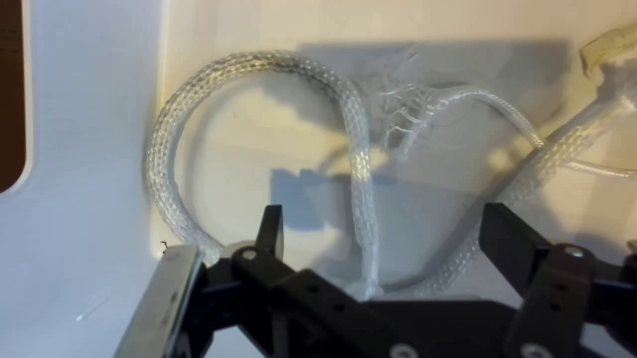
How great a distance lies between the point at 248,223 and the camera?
0.256 meters

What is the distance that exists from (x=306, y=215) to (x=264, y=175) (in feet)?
0.129

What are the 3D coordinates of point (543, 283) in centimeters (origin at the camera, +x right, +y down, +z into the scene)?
(5.8, 2.7, 9.4)

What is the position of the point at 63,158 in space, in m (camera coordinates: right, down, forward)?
(-0.126, -0.010, 0.181)

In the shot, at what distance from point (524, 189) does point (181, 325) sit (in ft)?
0.699

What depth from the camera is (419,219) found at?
240 mm

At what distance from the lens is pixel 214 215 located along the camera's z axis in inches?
10.14

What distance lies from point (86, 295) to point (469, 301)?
0.681ft

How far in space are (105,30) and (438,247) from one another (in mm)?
233

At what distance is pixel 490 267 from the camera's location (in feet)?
0.793

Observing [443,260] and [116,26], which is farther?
[443,260]

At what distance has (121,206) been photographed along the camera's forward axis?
0.227m

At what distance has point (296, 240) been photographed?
25.5 centimetres

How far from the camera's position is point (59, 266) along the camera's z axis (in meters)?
0.188

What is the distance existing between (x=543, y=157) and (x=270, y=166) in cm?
16.9

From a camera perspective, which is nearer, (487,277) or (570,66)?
(570,66)

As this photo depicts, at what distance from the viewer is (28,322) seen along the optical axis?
174 millimetres

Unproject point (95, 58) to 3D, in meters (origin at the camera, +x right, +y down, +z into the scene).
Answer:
(-0.114, -0.062, 0.186)

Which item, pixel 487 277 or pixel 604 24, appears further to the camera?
pixel 487 277

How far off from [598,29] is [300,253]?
221 mm

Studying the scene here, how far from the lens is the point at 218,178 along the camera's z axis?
0.822 feet
